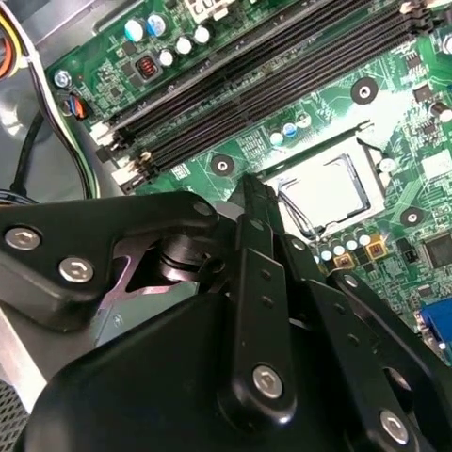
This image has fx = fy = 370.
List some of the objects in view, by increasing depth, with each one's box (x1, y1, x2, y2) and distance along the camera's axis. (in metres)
black RAM slot: [121, 7, 430, 192]; 0.153 m
black RAM slot: [121, 0, 372, 137]; 0.172 m

